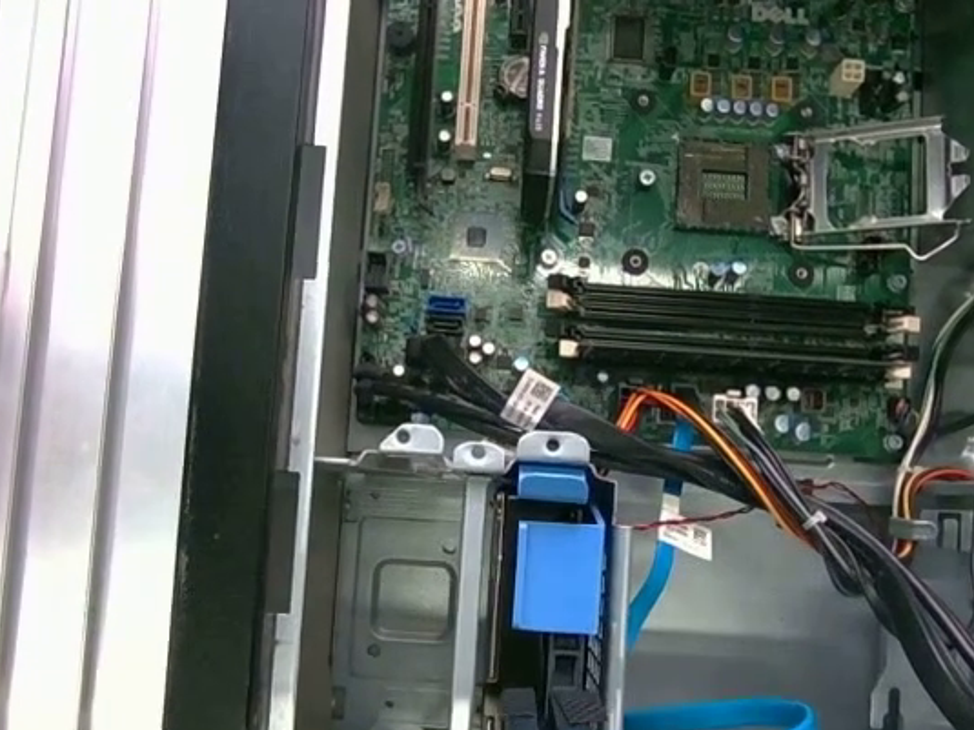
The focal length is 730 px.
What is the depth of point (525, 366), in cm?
31.2
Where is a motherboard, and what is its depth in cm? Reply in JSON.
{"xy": [687, 219], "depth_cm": 32.1}
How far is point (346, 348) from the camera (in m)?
0.295
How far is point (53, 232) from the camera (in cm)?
34.0
